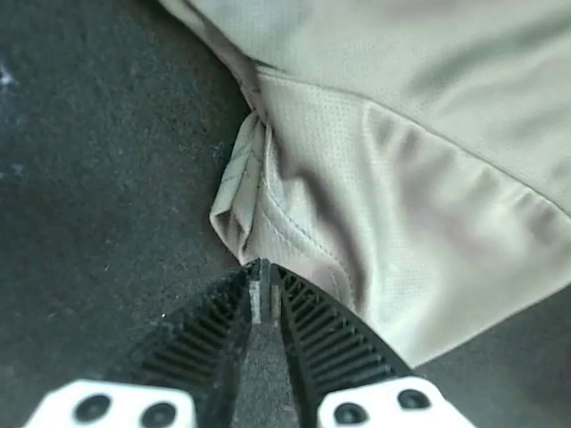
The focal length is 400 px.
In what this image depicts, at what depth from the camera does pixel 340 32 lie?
4.79 inches

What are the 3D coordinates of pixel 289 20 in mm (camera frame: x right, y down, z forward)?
(-3, -58, 120)

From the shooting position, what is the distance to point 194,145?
13.9cm

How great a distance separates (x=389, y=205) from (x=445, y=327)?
57mm

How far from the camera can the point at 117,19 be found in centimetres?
12.6

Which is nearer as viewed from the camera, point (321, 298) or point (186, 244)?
point (321, 298)

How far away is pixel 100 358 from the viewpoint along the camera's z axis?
6.42 inches

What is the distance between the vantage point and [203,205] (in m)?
0.146

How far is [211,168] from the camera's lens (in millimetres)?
142

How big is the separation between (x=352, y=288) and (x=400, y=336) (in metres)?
0.029

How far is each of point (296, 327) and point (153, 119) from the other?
84mm

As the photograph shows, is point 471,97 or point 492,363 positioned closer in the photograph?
point 471,97

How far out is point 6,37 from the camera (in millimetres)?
125

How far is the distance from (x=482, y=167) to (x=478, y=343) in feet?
0.269

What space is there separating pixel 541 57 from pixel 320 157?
0.083 meters

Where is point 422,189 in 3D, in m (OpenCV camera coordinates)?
(0.042, -0.009, 0.138)

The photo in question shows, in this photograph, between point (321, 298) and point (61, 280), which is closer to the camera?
point (321, 298)

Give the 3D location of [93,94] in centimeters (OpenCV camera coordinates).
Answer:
(-6.7, -3.9, 13.2)

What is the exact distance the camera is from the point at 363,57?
0.401 feet

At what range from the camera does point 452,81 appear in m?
0.130

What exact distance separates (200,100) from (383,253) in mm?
81
